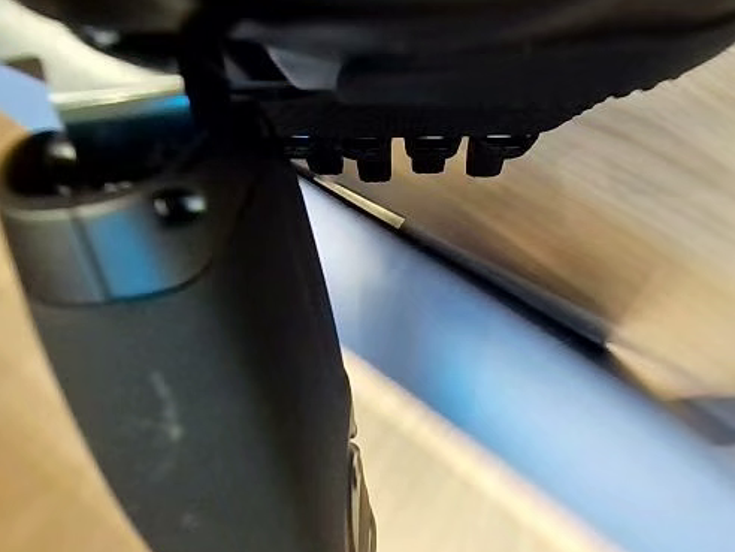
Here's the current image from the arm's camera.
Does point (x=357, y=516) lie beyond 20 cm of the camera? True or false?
false
